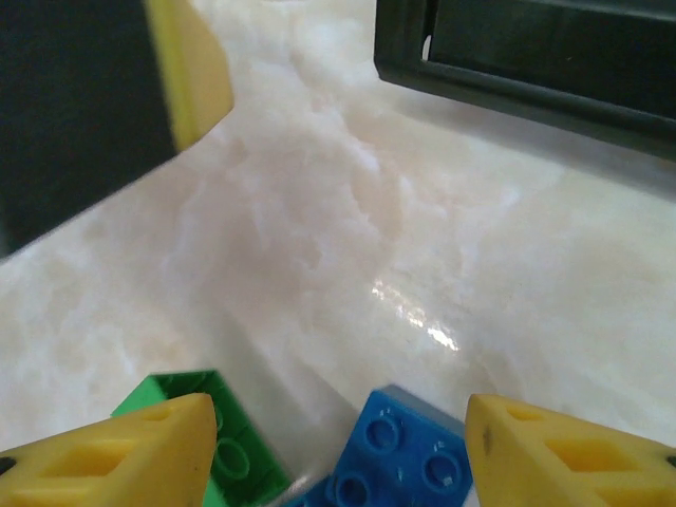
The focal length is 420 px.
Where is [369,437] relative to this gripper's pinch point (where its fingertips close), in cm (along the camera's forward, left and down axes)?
(1.2, -0.7, 1.0)

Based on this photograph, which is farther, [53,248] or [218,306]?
[53,248]

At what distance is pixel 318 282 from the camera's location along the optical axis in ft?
0.470

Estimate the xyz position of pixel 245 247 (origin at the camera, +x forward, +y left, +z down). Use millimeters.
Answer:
(157, 35, -4)

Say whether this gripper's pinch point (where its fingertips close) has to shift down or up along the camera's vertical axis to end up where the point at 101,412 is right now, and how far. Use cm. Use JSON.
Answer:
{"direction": "down", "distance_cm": 2.7}

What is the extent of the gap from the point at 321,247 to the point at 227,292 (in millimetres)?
40

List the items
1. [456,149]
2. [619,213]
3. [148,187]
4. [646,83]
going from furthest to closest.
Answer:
[148,187] → [456,149] → [619,213] → [646,83]

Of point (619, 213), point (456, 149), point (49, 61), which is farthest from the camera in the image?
point (456, 149)

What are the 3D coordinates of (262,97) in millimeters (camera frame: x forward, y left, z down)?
(168, 31, -65)

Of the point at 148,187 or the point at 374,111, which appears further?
the point at 148,187

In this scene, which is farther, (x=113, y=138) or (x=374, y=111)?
(x=374, y=111)

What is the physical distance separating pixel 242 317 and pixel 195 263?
1.23 inches

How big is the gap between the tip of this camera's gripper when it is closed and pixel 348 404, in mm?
40

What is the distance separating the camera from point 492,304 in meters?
0.122

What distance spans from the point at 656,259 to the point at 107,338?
195 mm

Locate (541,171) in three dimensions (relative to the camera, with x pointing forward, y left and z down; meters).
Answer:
(0.125, -0.061, -0.026)

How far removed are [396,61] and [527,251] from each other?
0.215 feet

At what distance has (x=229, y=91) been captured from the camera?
10.4cm

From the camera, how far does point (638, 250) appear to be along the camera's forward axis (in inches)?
4.40

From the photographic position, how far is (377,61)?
0.115 m

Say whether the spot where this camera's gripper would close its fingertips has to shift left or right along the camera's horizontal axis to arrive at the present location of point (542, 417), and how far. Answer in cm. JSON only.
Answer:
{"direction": "right", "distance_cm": 3.7}

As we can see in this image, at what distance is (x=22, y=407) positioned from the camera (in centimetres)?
18.1

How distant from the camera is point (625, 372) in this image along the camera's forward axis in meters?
0.107

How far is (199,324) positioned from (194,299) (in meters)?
0.010

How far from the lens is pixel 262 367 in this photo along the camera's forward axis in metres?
0.144

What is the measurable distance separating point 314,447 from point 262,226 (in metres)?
0.079

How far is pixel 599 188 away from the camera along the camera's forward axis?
11.8 centimetres
